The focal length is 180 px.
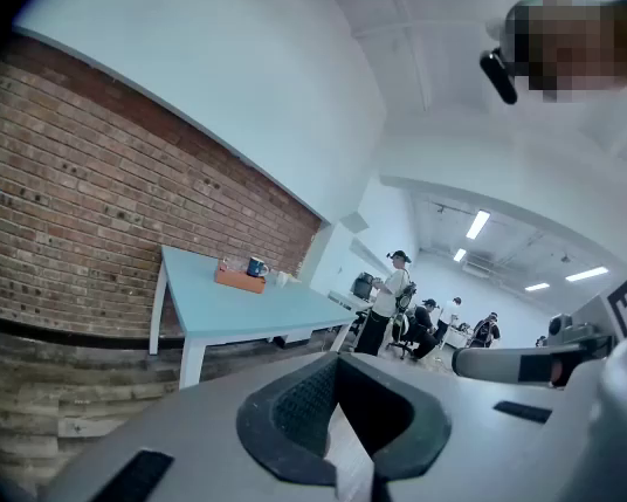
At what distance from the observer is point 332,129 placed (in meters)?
1.367

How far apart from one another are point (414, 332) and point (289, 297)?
8.981ft

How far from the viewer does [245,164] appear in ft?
3.668

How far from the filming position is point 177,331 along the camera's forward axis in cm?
104.9

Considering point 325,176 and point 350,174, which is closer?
point 325,176

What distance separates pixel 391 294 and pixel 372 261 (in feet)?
3.670

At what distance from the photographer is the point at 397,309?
6.901ft

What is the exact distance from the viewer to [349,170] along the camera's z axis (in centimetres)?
168.5

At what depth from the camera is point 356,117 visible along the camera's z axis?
1508mm

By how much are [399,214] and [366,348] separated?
98.35 inches

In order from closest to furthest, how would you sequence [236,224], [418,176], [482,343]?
[236,224], [418,176], [482,343]

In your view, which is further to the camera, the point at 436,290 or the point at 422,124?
the point at 436,290

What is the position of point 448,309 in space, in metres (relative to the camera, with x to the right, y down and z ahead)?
(4.073, 1.726, 4.268)

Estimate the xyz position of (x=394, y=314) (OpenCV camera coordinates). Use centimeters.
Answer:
(107.5, 83.6, 210.2)

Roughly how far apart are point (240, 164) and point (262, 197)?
0.935 feet

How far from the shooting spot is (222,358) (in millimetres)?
1214

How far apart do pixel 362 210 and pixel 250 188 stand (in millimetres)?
1045

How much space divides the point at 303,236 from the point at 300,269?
351mm

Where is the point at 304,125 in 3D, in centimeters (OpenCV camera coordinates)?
(-8.1, -91.8, 117.3)

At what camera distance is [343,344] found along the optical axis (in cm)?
236.9

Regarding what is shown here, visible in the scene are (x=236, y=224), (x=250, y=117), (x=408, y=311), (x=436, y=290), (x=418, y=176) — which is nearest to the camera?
(x=250, y=117)

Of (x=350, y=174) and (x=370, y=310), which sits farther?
(x=370, y=310)

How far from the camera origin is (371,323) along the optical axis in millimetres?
2144
